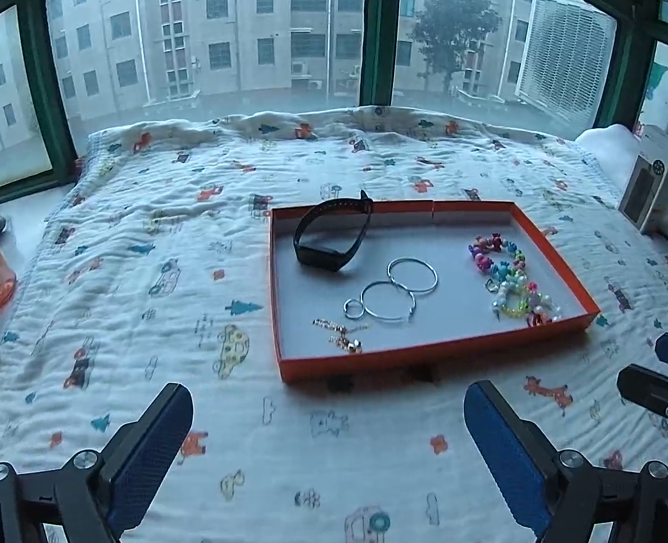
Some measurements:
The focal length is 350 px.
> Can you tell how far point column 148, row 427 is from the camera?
Roughly 0.079 metres.
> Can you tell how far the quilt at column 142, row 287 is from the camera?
Roughly 0.313 metres.
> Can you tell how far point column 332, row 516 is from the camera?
Roughly 0.177 metres.
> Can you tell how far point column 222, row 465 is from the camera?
Roughly 0.198 metres.
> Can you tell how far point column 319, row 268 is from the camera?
Roughly 0.340 metres.
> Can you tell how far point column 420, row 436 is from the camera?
Roughly 0.219 metres.
